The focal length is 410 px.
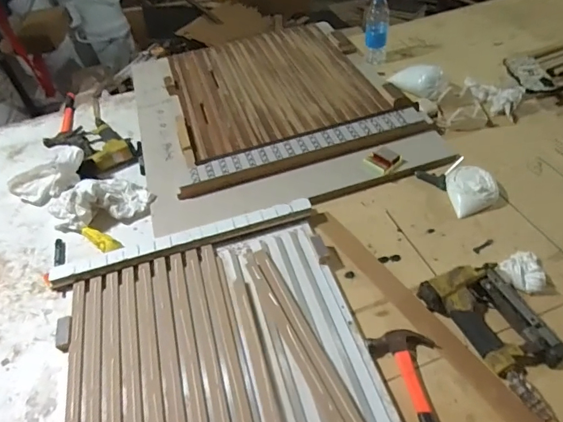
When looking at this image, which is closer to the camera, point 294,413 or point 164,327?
point 294,413

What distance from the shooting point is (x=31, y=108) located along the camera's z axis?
2.36m

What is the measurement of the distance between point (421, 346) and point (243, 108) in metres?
0.74

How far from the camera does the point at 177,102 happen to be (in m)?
1.15

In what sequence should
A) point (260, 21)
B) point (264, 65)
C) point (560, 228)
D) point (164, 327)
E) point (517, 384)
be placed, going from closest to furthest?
point (517, 384)
point (164, 327)
point (560, 228)
point (264, 65)
point (260, 21)

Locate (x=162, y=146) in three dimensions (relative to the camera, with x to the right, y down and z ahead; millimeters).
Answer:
(-300, -163, 1033)

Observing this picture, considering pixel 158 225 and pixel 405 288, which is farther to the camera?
pixel 158 225

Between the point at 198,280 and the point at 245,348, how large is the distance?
164mm

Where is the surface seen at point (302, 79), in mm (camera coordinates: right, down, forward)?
(62, -382, 1187)

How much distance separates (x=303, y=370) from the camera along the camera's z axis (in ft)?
2.04

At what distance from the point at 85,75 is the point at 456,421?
2410 millimetres

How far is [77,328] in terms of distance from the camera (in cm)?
70.0

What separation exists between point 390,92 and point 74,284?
0.86 metres

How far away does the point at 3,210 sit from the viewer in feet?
3.13

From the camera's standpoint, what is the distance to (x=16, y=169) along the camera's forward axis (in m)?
1.06

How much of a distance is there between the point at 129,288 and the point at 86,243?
18.5cm

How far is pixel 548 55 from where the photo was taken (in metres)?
1.18

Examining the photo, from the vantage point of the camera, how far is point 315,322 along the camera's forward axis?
0.68 meters

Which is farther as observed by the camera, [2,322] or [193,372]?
[2,322]

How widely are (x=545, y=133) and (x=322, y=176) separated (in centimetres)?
55.5

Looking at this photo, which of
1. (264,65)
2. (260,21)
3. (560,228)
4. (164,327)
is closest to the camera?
(164,327)

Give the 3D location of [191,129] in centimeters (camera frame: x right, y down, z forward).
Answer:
(-23.3, -21.0, 105.6)

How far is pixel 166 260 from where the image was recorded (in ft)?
2.58
